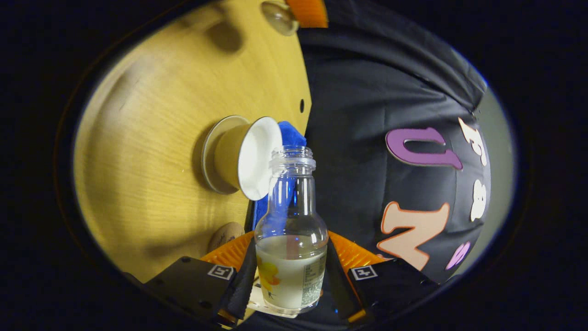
distance from camera to point (389, 101)? Report lengths in mm. Roughly is fine. Return JSON.
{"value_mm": 444}
In this picture, how far from the camera is point (386, 117)? Report lengths in mm. Roughly is fine. Return JSON.
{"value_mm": 473}
If I'm looking through this camera, how far away is point (347, 173)? Report lengths in mm. Roughly is fine. Return JSON.
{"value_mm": 516}
In terms of distance from the camera, does point (345, 210) exceed point (222, 150)? Return JSON.
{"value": true}
please estimate depth for point (394, 195)
Report lengths in mm. Roughly is fine. Return JSON.
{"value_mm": 430}
What distance is point (361, 252) from the camera at? Report lengths in mm. Roughly is fine. Return JSON.
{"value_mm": 87}
